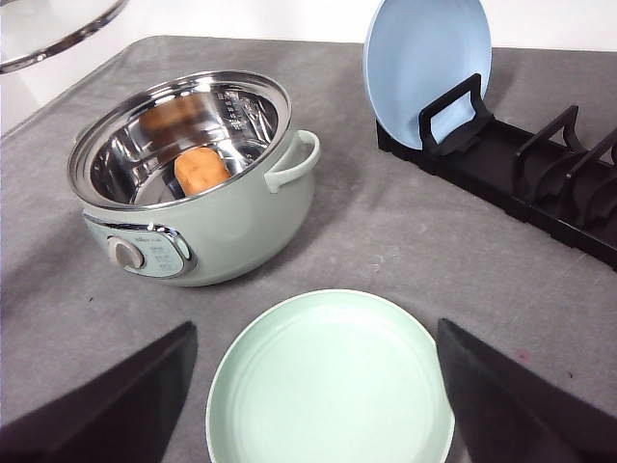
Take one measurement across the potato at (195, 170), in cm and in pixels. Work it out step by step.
Physical size ≈ 5.2 cm
Endpoints: (178, 180), (221, 158)
Size in the image = √((221 − 178)² + (180 − 158)²) = 48 px
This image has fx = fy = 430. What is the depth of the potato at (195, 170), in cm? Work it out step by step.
Distance = focal length × physical size ÷ size in the image = 430 × 5.2 ÷ 48 = 46.6 cm
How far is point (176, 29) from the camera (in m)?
1.001
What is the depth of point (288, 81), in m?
0.768
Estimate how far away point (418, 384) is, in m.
0.360
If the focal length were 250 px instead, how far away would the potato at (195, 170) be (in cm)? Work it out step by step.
Distance = focal length × physical size ÷ size in the image = 250 × 5.2 ÷ 48 = 27.1 cm
